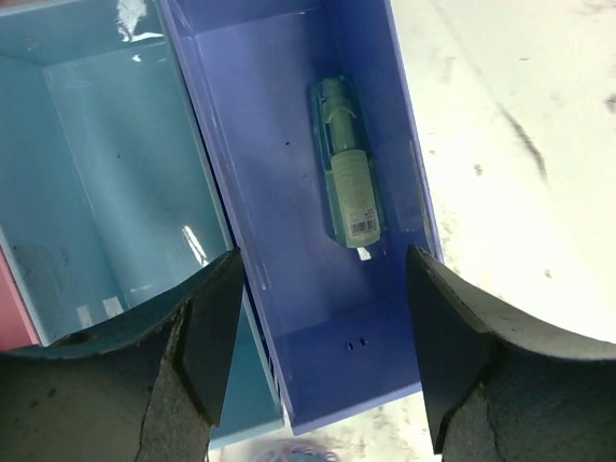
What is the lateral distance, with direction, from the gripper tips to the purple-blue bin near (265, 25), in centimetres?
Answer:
2.8 cm to the left, approximately.
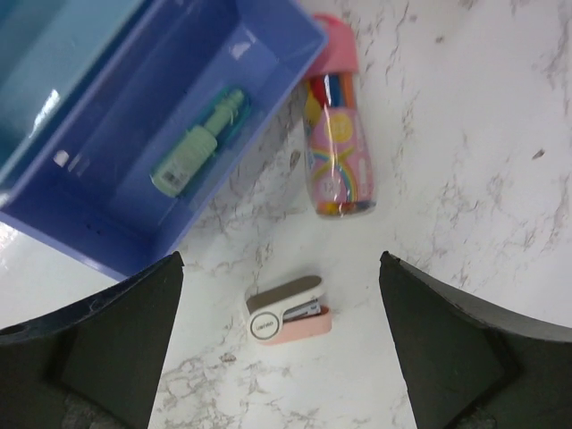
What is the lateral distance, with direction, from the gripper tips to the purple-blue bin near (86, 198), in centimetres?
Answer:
12.9 cm to the left, approximately.
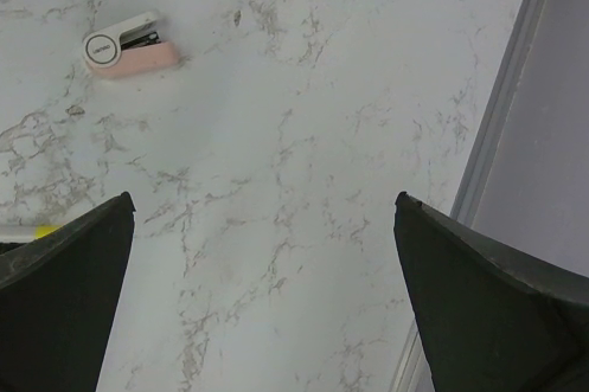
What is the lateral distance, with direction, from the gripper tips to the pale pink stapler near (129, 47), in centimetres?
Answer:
9.8 cm to the left, approximately.
